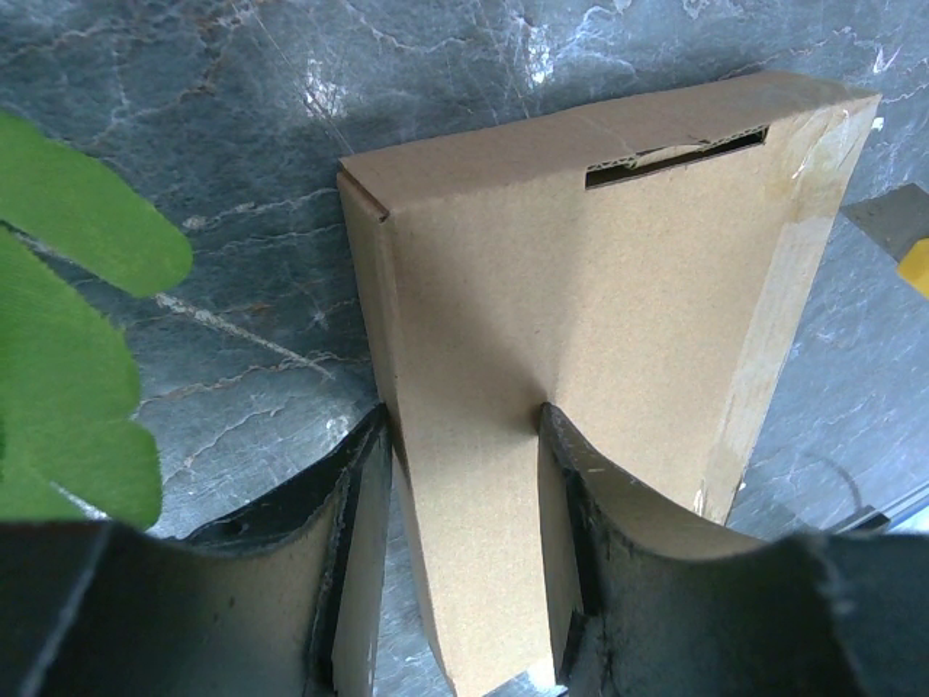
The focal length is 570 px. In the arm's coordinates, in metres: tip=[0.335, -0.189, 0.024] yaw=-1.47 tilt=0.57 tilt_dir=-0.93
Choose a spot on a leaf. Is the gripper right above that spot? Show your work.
Leaf: at (68, 373)
Going straight down, the gripper lands at: (464, 424)
Error right in the picture ≈ -0.068 m
Error up in the picture ≈ 0.060 m
Picture right, in the arm's axes = (cos(yaw), sin(yaw)) = (cos(-1.47), sin(-1.47)) = (0.101, -0.995)
Picture up, in the arm's axes = (-sin(yaw), cos(yaw)) = (0.995, 0.101)
Move = error right × picture right + error up × picture up = -0.068 × (0.101, -0.995) + 0.060 × (0.995, 0.101) = (0.053, 0.074) m
Goal = tip + move = (0.335, -0.189) + (0.053, 0.074) = (0.388, -0.115) m
Length of the move = √(0.053² + 0.074²) = 0.091 m
Lined up (within 0.02 m)? 0.091 ≥ 0.02, so no
